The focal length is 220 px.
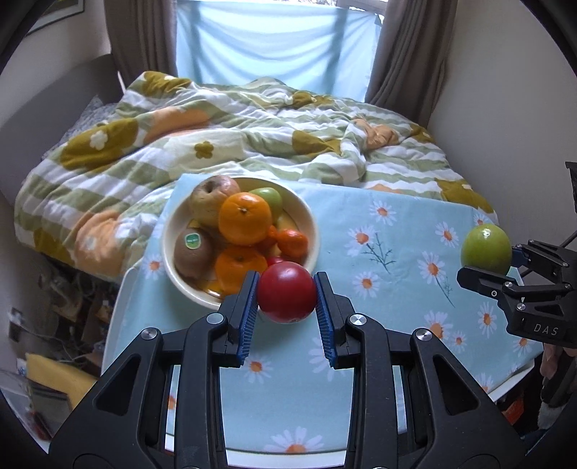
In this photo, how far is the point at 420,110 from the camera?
3.829 ft

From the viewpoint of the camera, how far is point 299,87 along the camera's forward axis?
1.31 metres

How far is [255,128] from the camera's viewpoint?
2.523ft

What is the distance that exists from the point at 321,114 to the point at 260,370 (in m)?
1.01

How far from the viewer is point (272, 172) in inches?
25.07

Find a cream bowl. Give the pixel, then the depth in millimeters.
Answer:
(313,231), 279 millimeters

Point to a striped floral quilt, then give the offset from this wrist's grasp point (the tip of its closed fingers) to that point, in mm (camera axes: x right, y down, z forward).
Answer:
(252, 126), offset (-130, -389, 654)

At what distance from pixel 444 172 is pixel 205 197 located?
89.0 cm

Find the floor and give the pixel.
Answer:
(54, 325)

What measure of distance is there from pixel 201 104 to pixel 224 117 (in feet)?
0.38

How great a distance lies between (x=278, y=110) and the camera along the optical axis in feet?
3.18

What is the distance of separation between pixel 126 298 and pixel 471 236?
360mm

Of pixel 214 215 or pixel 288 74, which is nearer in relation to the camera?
pixel 214 215

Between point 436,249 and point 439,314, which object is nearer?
point 439,314

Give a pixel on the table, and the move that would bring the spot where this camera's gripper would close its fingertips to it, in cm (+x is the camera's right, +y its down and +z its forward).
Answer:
(397, 253), offset (16.8, 1.5, 17.8)

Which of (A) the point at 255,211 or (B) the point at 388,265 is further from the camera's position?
(B) the point at 388,265

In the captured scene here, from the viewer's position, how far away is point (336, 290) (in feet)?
0.87

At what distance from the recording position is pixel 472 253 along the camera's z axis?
0.430ft

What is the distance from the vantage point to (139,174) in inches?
22.72

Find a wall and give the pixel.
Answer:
(505,108)

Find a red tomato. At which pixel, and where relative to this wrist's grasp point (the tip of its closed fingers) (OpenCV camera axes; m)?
[286,291], offset (0.000, -0.001, -0.029)

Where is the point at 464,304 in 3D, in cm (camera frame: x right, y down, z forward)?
(28.6, 13.6, 25.5)

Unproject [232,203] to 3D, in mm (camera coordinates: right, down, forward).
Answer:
(-56, -17, 224)
